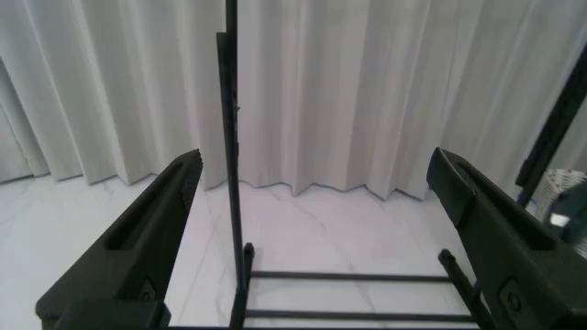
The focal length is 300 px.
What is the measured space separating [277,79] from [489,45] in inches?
32.00

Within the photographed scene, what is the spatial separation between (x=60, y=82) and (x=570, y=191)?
1.631 metres

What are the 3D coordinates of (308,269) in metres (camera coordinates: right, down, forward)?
(0.056, 0.344, 0.995)

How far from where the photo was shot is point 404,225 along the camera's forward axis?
1227 mm

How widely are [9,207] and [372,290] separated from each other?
1427 mm

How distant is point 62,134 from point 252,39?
937mm

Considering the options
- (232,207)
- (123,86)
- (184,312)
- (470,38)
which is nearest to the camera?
(232,207)

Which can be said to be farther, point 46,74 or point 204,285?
point 46,74

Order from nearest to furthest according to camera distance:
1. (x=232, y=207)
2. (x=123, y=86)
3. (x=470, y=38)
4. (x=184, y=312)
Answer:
(x=232, y=207) → (x=184, y=312) → (x=470, y=38) → (x=123, y=86)

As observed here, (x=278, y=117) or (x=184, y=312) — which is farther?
(x=278, y=117)

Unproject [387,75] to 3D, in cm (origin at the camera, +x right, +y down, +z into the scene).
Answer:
(38.3, -37.0, 118.2)

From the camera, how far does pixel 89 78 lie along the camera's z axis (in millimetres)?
1187

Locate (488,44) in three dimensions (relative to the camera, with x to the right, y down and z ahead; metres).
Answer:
(0.735, -0.464, 1.094)

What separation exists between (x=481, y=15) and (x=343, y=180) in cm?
81.6

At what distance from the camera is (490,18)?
1051mm

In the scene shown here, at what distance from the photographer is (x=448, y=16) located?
105.4cm

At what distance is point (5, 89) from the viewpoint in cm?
119.4

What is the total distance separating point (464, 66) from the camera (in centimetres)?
110.3

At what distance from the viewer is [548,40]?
1.083 meters

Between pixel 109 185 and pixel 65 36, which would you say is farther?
pixel 109 185

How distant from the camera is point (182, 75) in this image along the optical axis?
1.200m

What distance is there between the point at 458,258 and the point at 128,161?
1.416m

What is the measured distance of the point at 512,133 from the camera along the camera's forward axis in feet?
4.133
